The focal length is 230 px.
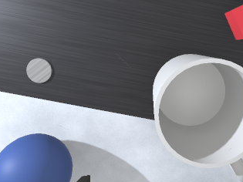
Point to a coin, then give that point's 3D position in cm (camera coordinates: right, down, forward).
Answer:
(39,70), at (-8.1, -2.2, 24.7)

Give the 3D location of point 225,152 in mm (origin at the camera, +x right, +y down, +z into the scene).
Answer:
(77, 45, 169)

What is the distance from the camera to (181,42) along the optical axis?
22.6 cm

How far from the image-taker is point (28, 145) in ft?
0.703

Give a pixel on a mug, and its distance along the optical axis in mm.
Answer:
[208, 112], 232 mm

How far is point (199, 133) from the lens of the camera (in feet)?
0.702

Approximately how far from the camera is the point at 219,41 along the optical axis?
8.70 inches

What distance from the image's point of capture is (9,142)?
0.268m

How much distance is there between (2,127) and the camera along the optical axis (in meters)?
0.266

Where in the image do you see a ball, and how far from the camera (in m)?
(31, 174), 0.202 m

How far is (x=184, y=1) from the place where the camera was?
21.8cm

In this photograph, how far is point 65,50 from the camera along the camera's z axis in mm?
242
